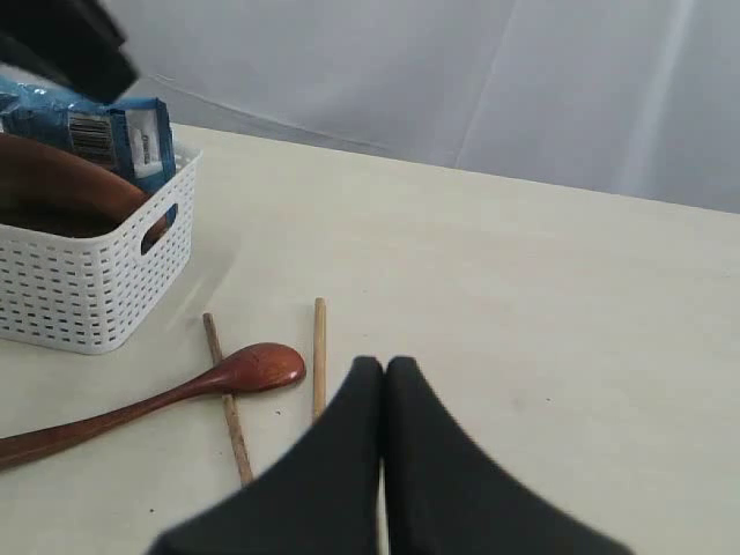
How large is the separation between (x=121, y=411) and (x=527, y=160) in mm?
870

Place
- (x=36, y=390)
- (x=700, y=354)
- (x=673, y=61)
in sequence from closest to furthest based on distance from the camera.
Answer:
(x=36, y=390)
(x=700, y=354)
(x=673, y=61)

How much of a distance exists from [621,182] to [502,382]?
29.99 inches

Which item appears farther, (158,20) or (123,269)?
(158,20)

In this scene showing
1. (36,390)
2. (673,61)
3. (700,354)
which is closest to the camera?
(36,390)

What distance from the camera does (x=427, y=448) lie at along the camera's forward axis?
8.0 centimetres

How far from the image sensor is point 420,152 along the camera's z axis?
1.070 m

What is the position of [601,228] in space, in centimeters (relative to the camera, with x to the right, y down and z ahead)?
(25.2, -2.9, 62.0)

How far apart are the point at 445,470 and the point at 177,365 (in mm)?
323

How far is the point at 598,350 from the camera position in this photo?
0.444 m

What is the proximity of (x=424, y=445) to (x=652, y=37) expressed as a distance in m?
0.992

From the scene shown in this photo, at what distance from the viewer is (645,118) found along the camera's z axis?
37.98 inches

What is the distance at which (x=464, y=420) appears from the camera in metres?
0.365

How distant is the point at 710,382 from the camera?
17.08 inches

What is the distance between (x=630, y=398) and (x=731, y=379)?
9.8 cm

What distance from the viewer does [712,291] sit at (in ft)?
1.782

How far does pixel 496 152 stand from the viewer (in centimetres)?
104.0

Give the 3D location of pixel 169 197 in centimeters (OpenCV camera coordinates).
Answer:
(-13.4, -3.9, 38.5)

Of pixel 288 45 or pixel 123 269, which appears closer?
pixel 123 269

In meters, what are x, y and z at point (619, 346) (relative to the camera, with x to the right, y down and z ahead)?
(0.198, 0.072, 0.454)

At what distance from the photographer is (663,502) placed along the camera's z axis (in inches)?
13.24

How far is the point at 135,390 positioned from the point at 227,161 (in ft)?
1.086

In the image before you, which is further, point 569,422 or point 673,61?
point 673,61
